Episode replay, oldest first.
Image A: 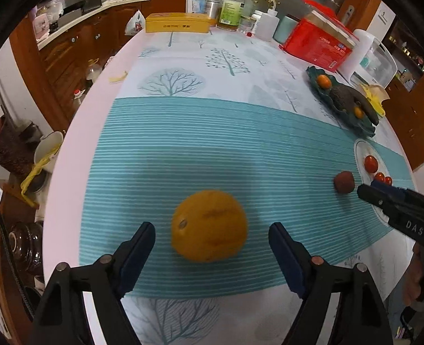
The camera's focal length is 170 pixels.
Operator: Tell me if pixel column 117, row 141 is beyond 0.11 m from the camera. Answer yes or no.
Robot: yes
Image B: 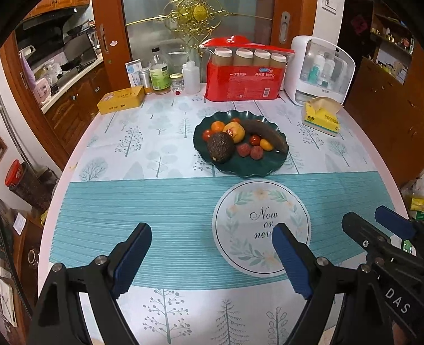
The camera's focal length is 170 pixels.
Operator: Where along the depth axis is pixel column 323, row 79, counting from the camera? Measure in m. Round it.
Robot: 0.48
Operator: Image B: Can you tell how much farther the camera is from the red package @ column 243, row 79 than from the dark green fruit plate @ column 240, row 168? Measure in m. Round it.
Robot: 0.12
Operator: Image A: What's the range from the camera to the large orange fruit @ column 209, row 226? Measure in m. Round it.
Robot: 0.10
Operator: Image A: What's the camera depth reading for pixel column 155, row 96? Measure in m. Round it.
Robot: 0.21
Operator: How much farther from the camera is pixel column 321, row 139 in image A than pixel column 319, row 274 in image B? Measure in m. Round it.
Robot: 0.17
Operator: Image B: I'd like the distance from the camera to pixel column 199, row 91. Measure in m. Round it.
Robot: 0.63
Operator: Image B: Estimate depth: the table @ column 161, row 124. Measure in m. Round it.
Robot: 0.50
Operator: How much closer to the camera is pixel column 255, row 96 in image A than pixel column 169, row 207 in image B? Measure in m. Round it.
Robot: 0.08
